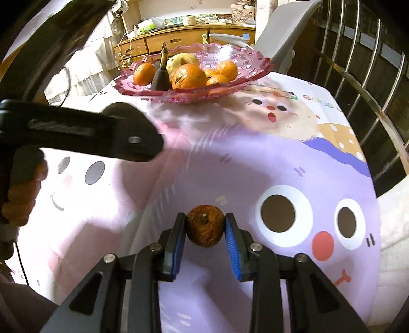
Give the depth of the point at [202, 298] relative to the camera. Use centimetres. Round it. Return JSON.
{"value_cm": 11}
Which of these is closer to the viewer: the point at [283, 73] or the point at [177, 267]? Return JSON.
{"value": "point at [177, 267]"}
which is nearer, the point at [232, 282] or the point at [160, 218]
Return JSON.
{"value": "point at [232, 282]"}
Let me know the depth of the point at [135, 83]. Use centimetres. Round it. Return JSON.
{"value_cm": 22}
